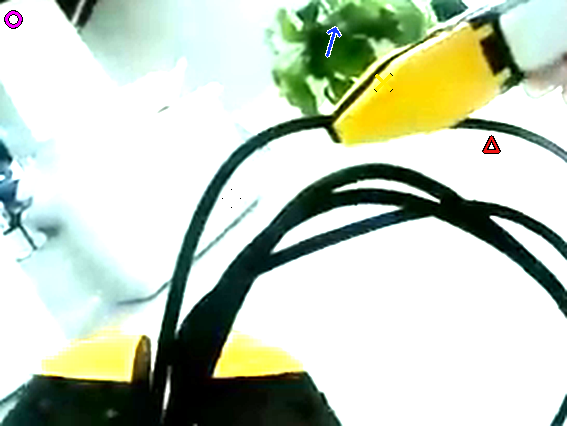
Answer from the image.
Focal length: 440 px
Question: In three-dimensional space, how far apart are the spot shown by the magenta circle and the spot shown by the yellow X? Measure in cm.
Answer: 329.6

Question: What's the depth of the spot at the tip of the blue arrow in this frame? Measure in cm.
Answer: 84.0

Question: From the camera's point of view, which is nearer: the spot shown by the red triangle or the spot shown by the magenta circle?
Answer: spot shown by the red triangle

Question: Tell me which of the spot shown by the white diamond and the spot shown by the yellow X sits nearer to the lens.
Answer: spot shown by the yellow X

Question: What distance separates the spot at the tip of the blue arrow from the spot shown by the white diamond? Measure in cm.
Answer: 40.4

